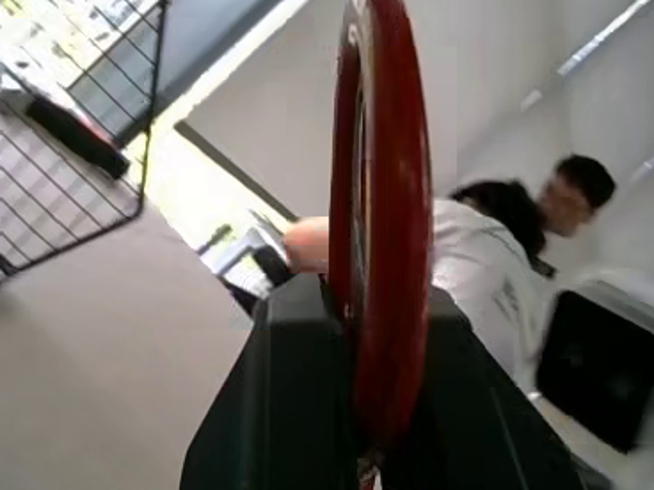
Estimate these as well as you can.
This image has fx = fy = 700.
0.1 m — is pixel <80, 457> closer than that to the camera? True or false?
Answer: false
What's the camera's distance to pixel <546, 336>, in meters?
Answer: About 0.231 m.
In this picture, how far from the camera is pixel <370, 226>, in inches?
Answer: Around 2.6 in.
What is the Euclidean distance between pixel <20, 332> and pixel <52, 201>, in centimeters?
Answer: Close to 21.2 cm.
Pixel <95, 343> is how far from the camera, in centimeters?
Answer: Looks like 37.9 cm.
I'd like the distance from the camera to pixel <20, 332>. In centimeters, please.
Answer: Somewhere near 31.9 cm.
